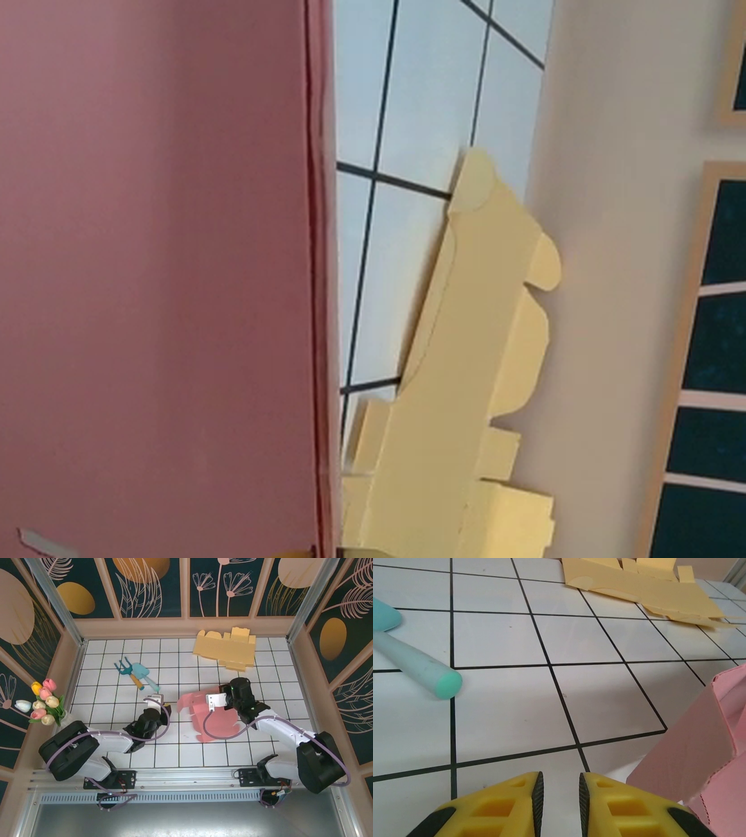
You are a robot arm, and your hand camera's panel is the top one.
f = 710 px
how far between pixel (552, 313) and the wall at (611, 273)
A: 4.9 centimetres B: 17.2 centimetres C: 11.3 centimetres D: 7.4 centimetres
A
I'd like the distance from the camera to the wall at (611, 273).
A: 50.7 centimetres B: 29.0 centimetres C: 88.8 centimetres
A
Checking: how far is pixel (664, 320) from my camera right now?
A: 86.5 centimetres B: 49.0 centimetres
B
